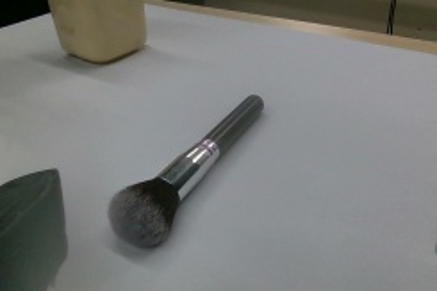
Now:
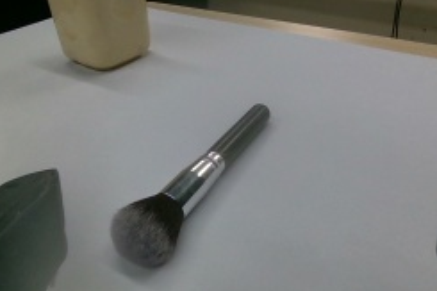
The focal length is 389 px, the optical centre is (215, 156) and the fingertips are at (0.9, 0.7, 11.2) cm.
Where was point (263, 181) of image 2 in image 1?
[256, 168]
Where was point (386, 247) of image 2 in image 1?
[379, 235]
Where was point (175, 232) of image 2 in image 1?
[171, 215]
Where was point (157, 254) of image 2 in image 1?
[153, 234]
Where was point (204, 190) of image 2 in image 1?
[199, 176]
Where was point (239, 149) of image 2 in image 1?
[234, 137]
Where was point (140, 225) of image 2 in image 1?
[136, 206]
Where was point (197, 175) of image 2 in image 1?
[192, 161]
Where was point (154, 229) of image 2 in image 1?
[150, 210]
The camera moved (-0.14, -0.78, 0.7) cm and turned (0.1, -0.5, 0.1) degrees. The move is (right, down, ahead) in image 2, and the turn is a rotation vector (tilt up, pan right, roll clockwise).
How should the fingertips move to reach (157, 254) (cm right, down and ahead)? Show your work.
In image 1: (153, 234)
Lens distortion: small
Without the rotation = (153, 234) rotated by (-0.1, 0.5, -0.1) degrees = (157, 235)
Disparity in y = 235 − 254 = -19 px
Pixels from centre = 235 − 156 = 79 px
Depth = (focal length × move down − pixels from centre × move ahead) ÷ disparity = (389 × (-0.78) − 79 × 0.7) ÷ (-19) = (-303.42 − 55.3) ÷ (-19) = -358.72 ÷ (-19) = 18.9 cm
Right of the camera = (x − centre x) × depth ÷ focal length = (157 − 215) × 18.9 ÷ 389 = -2.8 cm
Down from the camera = (y − centre y) × depth ÷ focal length = (254 − 156) × 18.9 ÷ 389 = 4.8 cm
From the fingertips = (right, down, depth) − fingertips = (-2.8, 4.8, 18.9) − (0.9, 0.7, 11.2) = (-3.7, 4.1, 7.7) cm
If I closed now, would that point be between the fingertips? no
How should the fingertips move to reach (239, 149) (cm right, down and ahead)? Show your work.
In image 1: (234, 137)
Lens distortion: small
Without the rotation = (234, 137) rotated by (-0.1, 0.5, -0.1) degrees = (237, 138)
Disparity in y = 138 − 149 = -11 px
Pixels from centre = 138 − 156 = -18 px
Depth = (focal length × move down − pixels from centre × move ahead) ÷ disparity = (389 × (-0.78) − (-18) × 0.7) ÷ (-11) = (-303.42 − (-12.6)) ÷ (-11) = -290.82 ÷ (-11) = 26.4 cm
Right of the camera = (x − centre x) × depth ÷ focal length = (239 − 215) × 26.4 ÷ 389 = 1.6 cm
Down from the camera = (y − centre y) × depth ÷ focal length = (149 − 156) × 26.4 ÷ 389 = -0.5 cm
From the fingertips = (right, down, depth) − fingertips = (1.6, -0.5, 26.4) − (0.9, 0.7, 11.2) = (0.7, -1.2, 15.2) cm
If I closed now, would that point be between the fingertips? no
